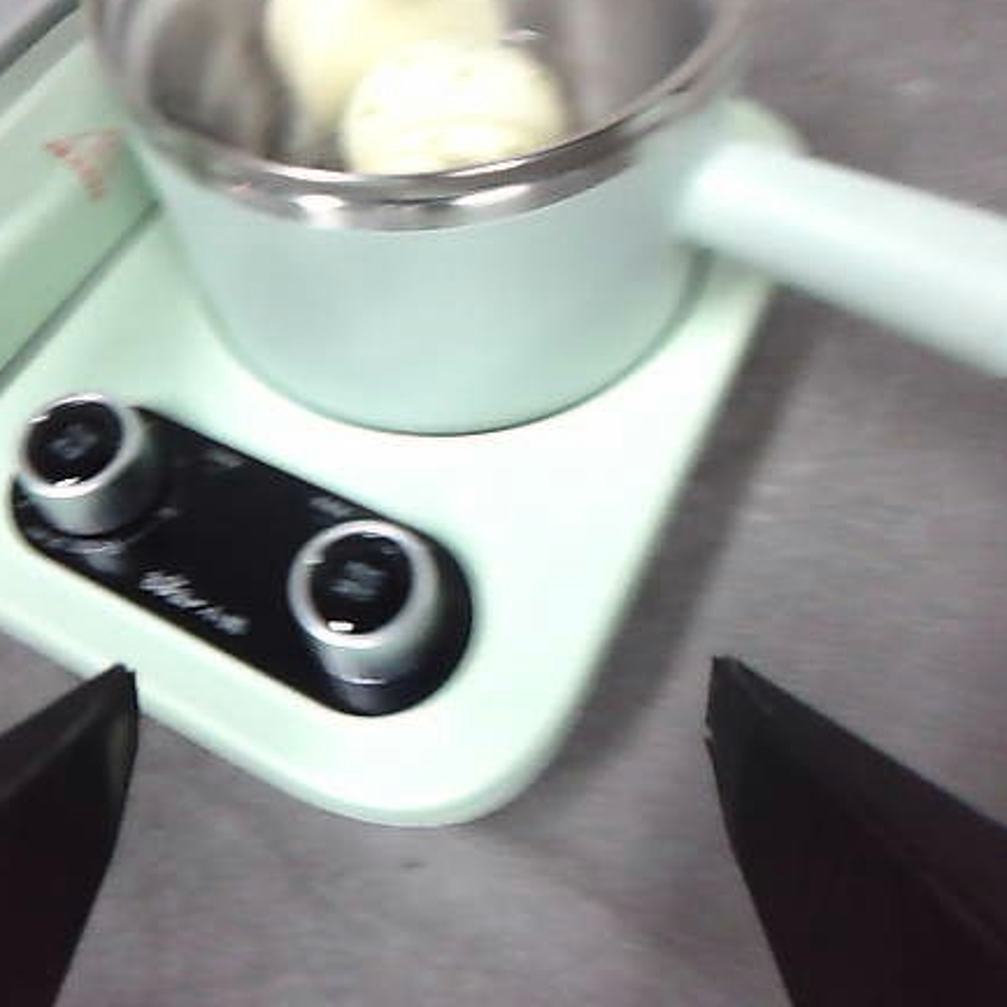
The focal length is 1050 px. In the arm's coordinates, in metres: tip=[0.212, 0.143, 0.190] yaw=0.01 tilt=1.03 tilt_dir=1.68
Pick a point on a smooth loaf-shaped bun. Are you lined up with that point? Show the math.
Smooth loaf-shaped bun: at (443, 105)
Spot straight below the gripper: (527, 984)
Gap right in the picture ≈ -0.002 m
Gap up in the picture ≈ 0.175 m
Picture right, in the arm's axes = (cos(yaw), sin(yaw)) = (cos(0.01), sin(0.01)) = (1.000, 0.010)
Picture up, in the arm's axes = (-sin(yaw), cos(yaw)) = (-0.010, 1.000)
Move = gap right × picture right + gap up × picture up = -0.002 × (1.000, 0.010) + 0.175 × (-0.010, 1.000) = (-0.004, 0.175) m
Target = tip + move = (0.212, 0.143) + (-0.004, 0.175) = (0.208, 0.318) m
Distance to move = √((-0.004)² + 0.175²) = 0.175 m
Lined up (within 0.02 m)? 0.175 ≥ 0.02, so no
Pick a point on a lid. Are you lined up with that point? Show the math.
Lid: at (356, 59)
Spot straight below the gripper: (527, 984)
Gap right in the picture ≈ -0.026 m
Gap up in the picture ≈ 0.204 m
Picture right, in the arm's axes = (cos(yaw), sin(yaw)) = (cos(0.01), sin(0.01)) = (1.000, 0.010)
Picture up, in the arm's axes = (-sin(yaw), cos(yaw)) = (-0.010, 1.000)
Move = gap right × picture right + gap up × picture up = -0.026 × (1.000, 0.010) + 0.204 × (-0.010, 1.000) = (-0.028, 0.204) m
Target = tip + move = (0.212, 0.143) + (-0.028, 0.204) = (0.184, 0.347) m
Distance to move = √((-0.028)² + 0.204²) = 0.206 m
Lined up (within 0.02 m)? 0.206 ≥ 0.02, so no
